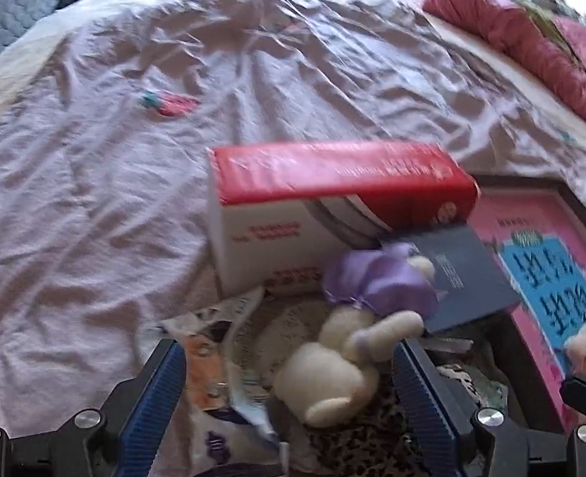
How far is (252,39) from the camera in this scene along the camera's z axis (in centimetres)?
51.1

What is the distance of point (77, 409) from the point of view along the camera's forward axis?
6.44 inches

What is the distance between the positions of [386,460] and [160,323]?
0.151m

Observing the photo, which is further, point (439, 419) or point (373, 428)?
point (373, 428)

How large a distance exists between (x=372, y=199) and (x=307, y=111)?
235mm

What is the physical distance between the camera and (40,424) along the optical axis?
15.1 cm

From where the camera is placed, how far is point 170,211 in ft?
0.917

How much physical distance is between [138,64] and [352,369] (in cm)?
49.5

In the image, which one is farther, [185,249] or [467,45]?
[467,45]

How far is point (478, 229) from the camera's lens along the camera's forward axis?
30.8 centimetres

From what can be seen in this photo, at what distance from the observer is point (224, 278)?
8.78 inches

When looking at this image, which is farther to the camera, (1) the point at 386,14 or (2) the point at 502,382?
(1) the point at 386,14

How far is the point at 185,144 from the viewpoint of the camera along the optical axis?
0.352 meters

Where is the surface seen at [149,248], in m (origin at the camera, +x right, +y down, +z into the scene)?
(-0.105, 0.007, 0.253)

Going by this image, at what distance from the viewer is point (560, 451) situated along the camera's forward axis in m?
0.059

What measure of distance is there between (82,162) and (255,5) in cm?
43.5

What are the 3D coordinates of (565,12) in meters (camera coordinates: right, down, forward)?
(2.017, -1.697, 1.755)
